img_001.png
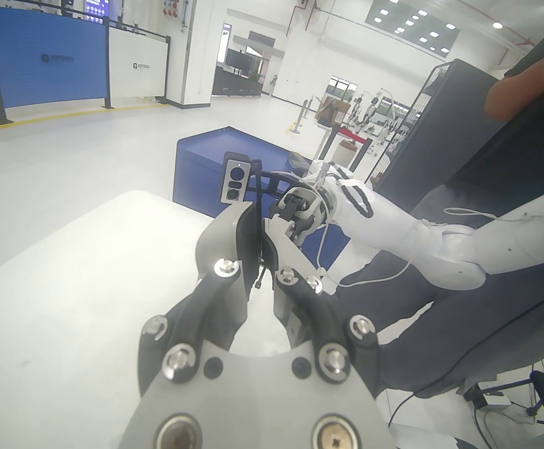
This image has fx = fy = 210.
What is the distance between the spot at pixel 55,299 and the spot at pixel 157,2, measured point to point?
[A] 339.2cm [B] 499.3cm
[B]
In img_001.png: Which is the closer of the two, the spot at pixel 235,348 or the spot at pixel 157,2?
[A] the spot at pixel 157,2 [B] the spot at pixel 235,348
[B]
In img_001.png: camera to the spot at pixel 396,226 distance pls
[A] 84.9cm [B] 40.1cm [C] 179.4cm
[B]
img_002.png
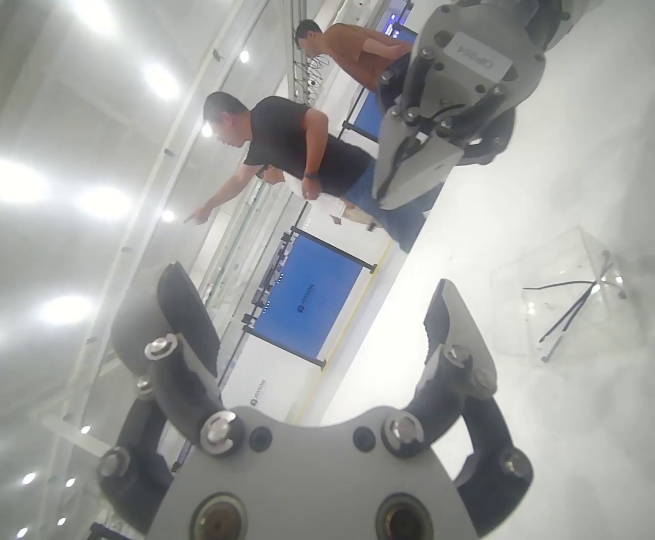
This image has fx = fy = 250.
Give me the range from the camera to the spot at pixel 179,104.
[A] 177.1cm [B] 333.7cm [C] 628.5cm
[B]
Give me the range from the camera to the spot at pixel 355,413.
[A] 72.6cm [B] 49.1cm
[B]
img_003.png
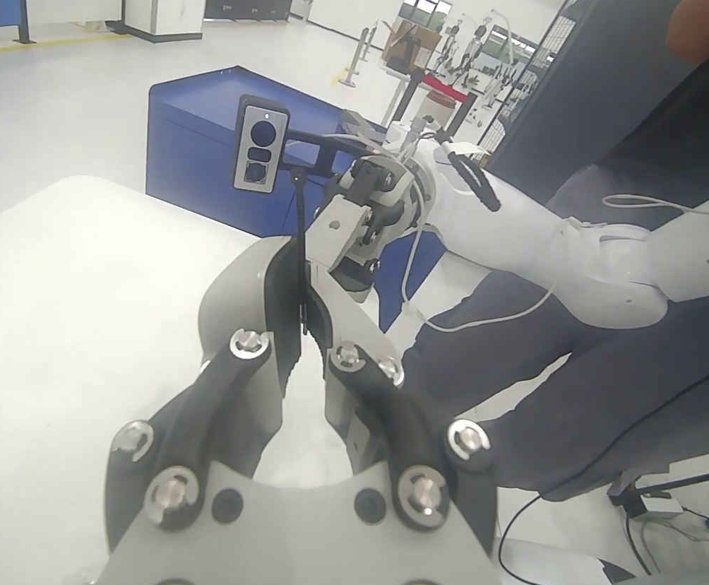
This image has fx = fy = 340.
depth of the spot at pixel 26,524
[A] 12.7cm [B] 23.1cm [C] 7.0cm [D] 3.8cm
[B]
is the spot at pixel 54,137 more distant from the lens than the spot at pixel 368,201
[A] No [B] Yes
[B]
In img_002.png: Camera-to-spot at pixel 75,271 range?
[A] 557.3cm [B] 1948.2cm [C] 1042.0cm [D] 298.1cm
[D]
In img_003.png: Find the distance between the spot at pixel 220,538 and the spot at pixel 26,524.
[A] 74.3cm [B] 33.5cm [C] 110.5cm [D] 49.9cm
[B]
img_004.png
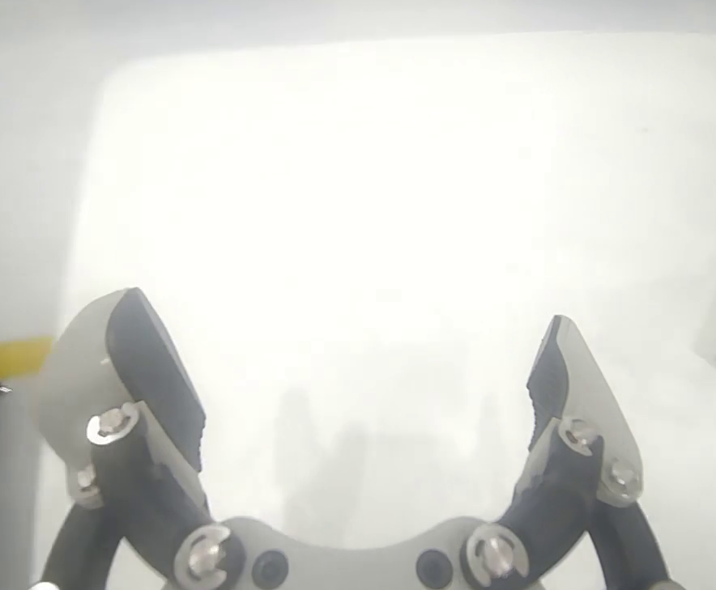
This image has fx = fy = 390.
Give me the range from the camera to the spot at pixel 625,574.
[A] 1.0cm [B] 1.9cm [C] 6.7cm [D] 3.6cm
[C]
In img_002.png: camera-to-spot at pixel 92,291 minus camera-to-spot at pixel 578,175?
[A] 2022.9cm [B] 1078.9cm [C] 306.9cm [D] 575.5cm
[C]
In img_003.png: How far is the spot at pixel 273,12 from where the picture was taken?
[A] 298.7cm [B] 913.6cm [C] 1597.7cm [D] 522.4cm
[D]
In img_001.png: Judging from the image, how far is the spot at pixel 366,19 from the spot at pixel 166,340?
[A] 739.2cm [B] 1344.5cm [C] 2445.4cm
[A]
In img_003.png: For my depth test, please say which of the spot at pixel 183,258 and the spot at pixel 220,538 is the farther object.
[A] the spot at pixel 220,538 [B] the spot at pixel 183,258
[B]
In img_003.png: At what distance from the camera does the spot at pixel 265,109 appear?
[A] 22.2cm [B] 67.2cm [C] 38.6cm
[A]
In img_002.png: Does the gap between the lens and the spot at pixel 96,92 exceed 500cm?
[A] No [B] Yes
[A]
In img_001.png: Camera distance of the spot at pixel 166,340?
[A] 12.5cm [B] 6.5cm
[B]
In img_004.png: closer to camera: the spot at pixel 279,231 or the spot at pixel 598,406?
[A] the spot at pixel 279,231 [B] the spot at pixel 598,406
[B]
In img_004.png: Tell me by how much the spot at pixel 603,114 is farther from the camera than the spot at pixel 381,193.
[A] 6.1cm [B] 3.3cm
[A]
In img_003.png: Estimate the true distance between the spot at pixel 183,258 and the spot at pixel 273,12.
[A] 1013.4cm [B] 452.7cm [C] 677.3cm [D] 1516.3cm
[C]
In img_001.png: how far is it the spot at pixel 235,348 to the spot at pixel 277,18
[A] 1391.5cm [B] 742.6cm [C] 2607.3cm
[B]
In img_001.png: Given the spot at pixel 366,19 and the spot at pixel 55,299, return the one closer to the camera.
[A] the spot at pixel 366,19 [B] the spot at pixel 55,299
[B]
